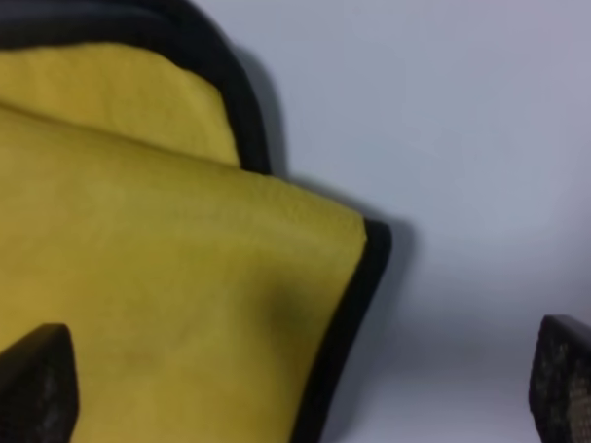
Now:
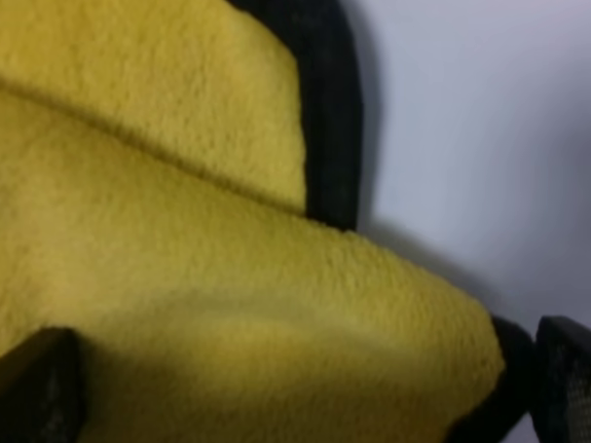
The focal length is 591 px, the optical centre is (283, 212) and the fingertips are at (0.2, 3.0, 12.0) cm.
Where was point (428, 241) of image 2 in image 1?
[334, 185]
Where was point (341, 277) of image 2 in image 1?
[264, 195]
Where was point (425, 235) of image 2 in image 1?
[331, 181]
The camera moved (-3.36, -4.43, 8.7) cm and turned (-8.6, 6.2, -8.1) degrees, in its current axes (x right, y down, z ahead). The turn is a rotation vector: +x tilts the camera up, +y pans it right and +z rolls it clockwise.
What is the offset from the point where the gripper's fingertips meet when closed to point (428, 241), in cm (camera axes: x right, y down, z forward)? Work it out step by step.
Same point in image 1: (334, 185)
Lens distortion: small
Corrected for the turn = (334, 185) rotated by (8.6, -6.2, 8.1) degrees = (280, 98)
Shift in x = 280 - 428 = -148 px
Pixels from centre = 280 - 283 = -3 px
Depth = (focal length * move right - pixels from centre * move ahead) / shift = (591 * (-3.36) - (-3) * 8.7) / (-148) = (-1985.76 - (-26.1)) / (-148) = -1959.66 / (-148) = 13.2 cm
Right of the camera = (x - centre x) * depth / focal length = (428 - 283) * 13.2 / 591 = 3.2 cm
Down from the camera = (y - centre y) * depth / focal length = (241 - 212) * 13.2 / 591 = 0.6 cm
Offset = (right, down, depth) - fingertips = (3.2, 0.6, 13.2) - (0.2, 3.0, 12.0) = (3.0, -2.4, 1.2) cm
Between the fingers? no
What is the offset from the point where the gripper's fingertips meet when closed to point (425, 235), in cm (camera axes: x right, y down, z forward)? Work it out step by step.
Same point in image 1: (331, 181)
Lens distortion: small
Corrected for the turn = (331, 181) rotated by (8.6, -6.2, 8.1) degrees = (278, 94)
Shift in x = 278 - 425 = -147 px
Pixels from centre = 278 - 283 = -5 px
Depth = (focal length * move right - pixels from centre * move ahead) / shift = (591 * (-3.36) - (-5) * 8.7) / (-147) = (-1985.76 - (-43.5)) / (-147) = -1942.26 / (-147) = 13.2 cm
Right of the camera = (x - centre x) * depth / focal length = (425 - 283) * 13.2 / 591 = 3.2 cm
Down from the camera = (y - centre y) * depth / focal length = (235 - 212) * 13.2 / 591 = 0.5 cm
Offset = (right, down, depth) - fingertips = (3.2, 0.5, 13.2) - (0.2, 3.0, 12.0) = (3.0, -2.5, 1.2) cm
Between the fingers? no
